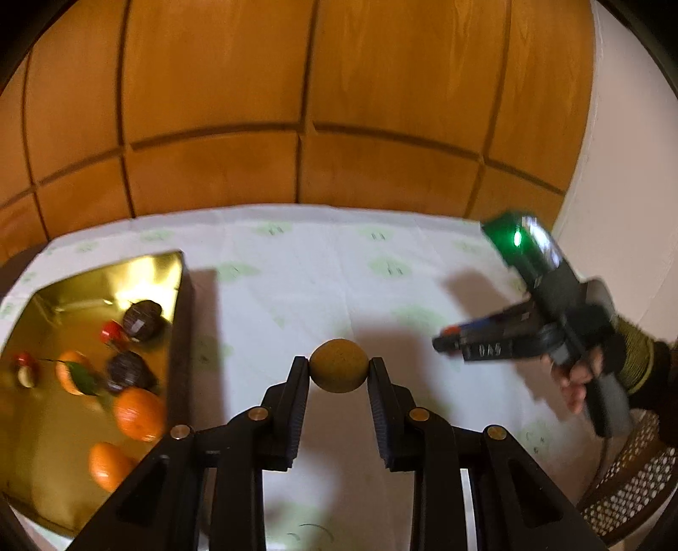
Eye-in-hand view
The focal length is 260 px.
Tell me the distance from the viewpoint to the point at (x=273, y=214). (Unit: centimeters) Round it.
44 centimeters.
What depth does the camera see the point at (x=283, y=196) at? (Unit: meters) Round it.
Maybe 0.47 meters.
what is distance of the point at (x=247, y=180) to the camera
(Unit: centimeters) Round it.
Somewhere near 44 centimeters.
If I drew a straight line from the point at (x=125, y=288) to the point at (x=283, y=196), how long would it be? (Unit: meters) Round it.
My estimate is 0.33 meters.
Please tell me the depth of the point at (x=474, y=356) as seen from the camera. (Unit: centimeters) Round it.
17 centimeters or so.
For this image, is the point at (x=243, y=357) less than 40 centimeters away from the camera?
yes
